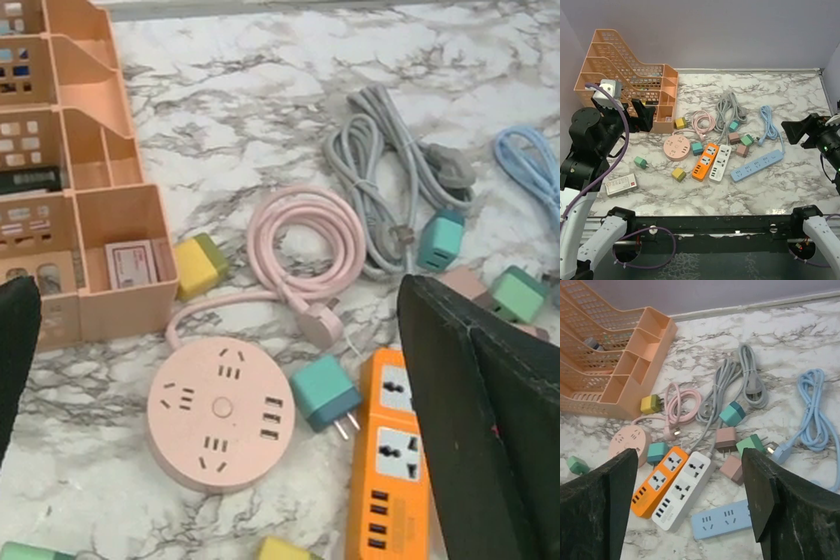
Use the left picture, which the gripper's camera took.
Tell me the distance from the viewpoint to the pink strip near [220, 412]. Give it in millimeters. ~467 millimeters.
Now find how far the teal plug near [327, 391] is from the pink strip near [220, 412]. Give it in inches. ~3.3 inches.
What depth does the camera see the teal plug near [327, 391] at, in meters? ~0.493 meters.
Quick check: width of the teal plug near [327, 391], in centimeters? ~4.7 centimeters.
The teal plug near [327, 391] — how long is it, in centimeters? ~6.8 centimeters.
